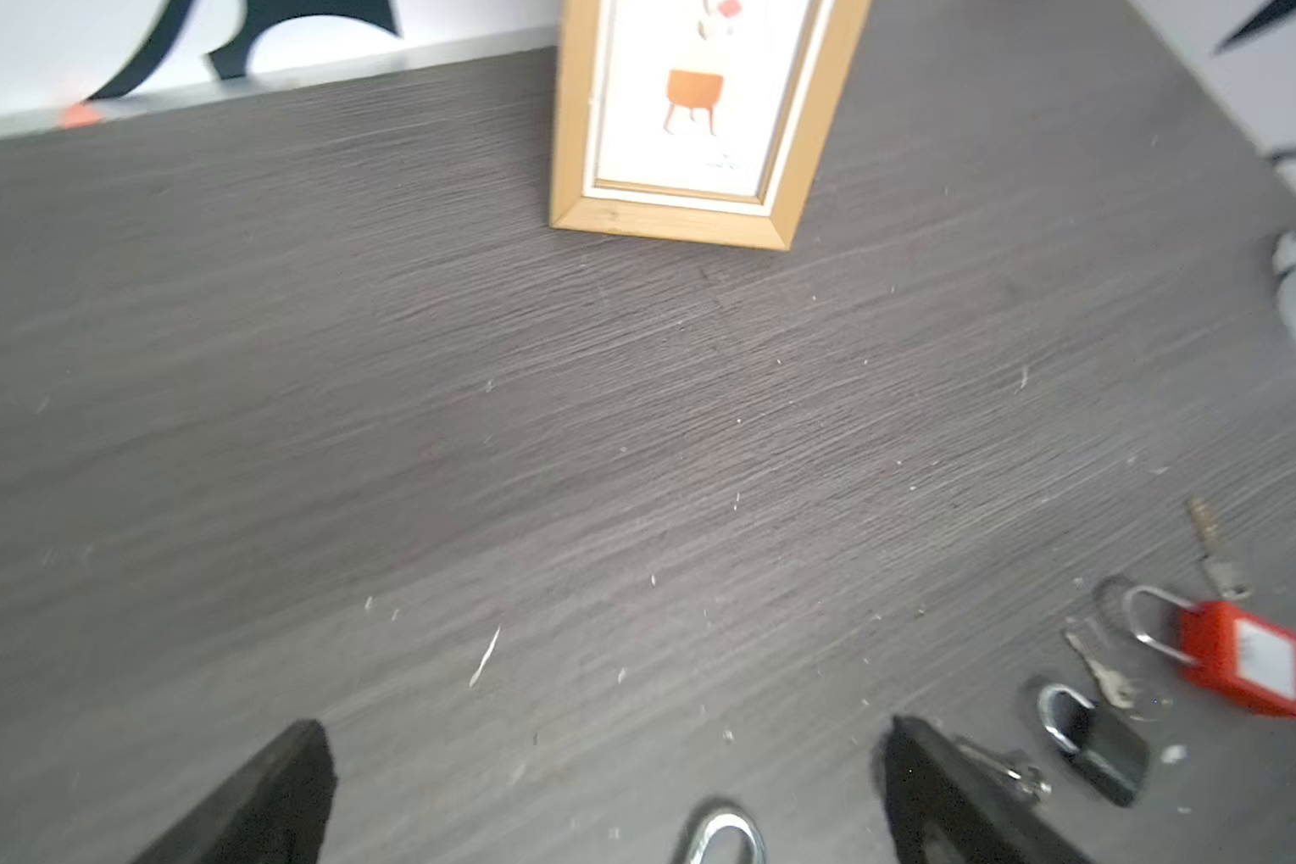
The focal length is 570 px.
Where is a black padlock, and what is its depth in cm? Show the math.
Position in the image: (1109, 752)
Edges: (1071, 762), (1119, 713)
Apparent size = sqrt((1119 - 1071)^2 + (762 - 713)^2) = 69 px
Real size ≈ 3.4 cm
Depth = focal length * real size / apparent size = 570 * 3.4 / 69 = 28.1 cm
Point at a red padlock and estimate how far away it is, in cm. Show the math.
Position in the image: (1244, 656)
Edges: (1202, 686), (1240, 607)
Apparent size = sqrt((1240 - 1202)^2 + (686 - 607)^2) = 88 px
Real size ≈ 4.2 cm
Depth = focal length * real size / apparent size = 570 * 4.2 / 88 = 27.2 cm
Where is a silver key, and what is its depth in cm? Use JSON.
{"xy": [1120, 692], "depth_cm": 28.4}
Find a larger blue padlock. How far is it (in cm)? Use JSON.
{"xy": [736, 822], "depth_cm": 24.1}
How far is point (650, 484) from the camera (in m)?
0.29
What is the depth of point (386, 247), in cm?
31.6
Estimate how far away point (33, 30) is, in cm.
31.2
